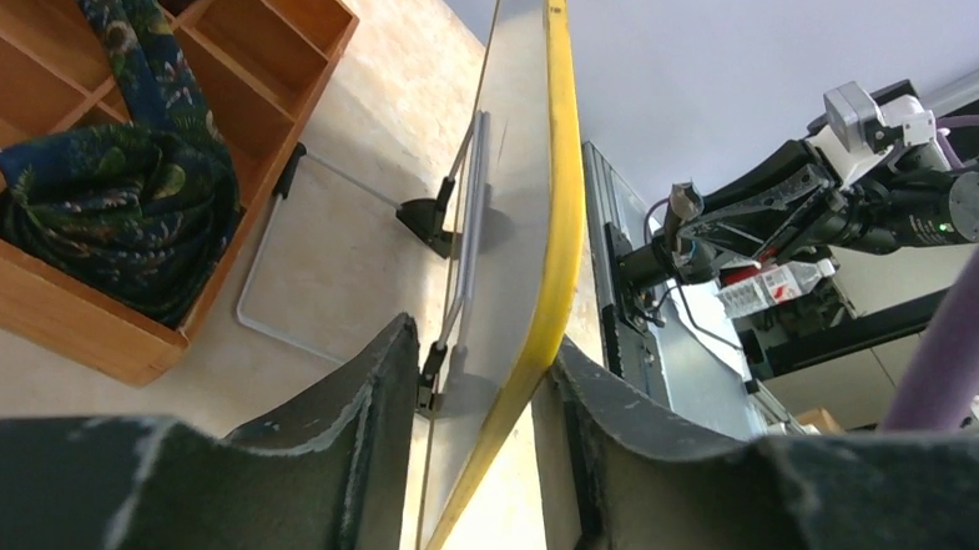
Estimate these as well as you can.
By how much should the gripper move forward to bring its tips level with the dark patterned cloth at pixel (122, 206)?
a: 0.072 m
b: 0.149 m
a
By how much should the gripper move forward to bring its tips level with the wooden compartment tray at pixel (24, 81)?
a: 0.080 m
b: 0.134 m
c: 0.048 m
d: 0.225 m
b
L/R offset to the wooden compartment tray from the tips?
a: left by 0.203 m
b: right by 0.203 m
a
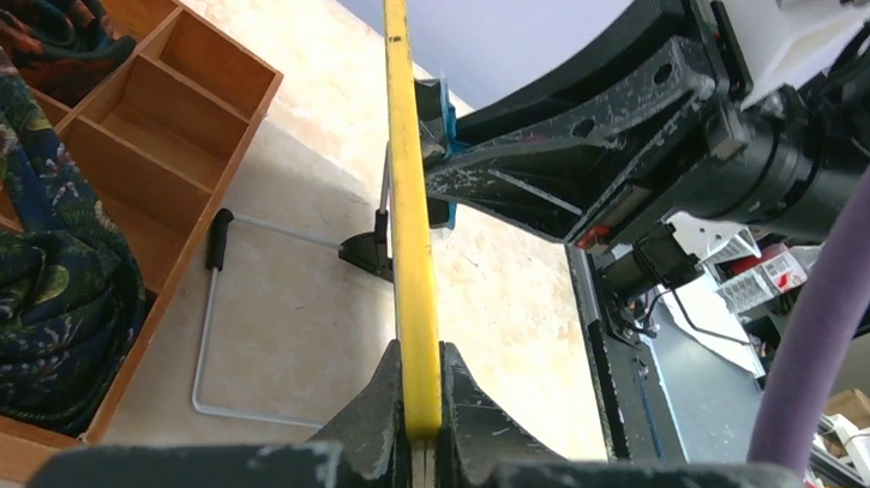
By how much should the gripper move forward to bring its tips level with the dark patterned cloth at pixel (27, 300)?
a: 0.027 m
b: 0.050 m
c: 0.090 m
b
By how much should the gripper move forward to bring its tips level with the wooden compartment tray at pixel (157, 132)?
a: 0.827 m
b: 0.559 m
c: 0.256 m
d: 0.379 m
c
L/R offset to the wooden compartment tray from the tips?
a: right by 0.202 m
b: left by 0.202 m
b
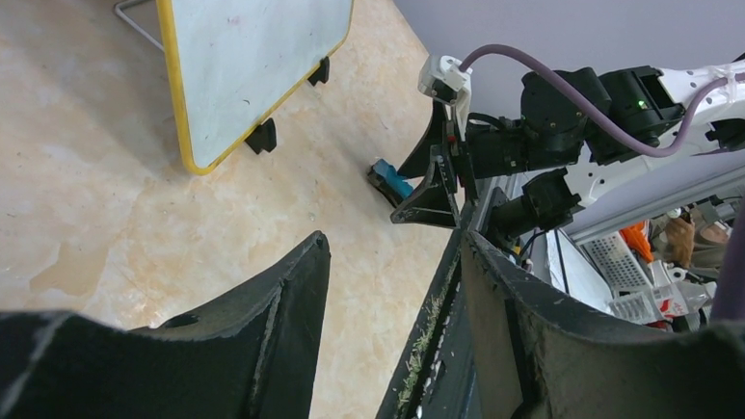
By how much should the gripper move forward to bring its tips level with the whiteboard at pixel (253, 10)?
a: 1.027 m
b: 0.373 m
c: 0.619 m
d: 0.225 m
d
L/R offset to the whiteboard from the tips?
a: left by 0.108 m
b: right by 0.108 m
a
